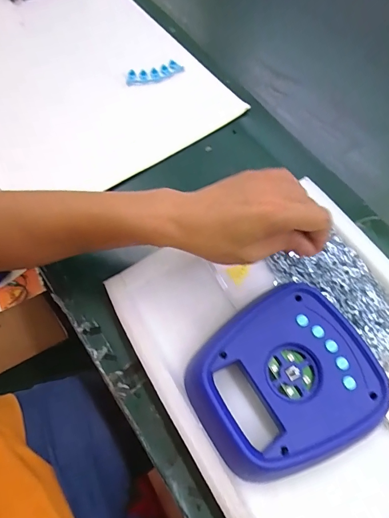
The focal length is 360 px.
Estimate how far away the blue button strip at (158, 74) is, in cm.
59.6
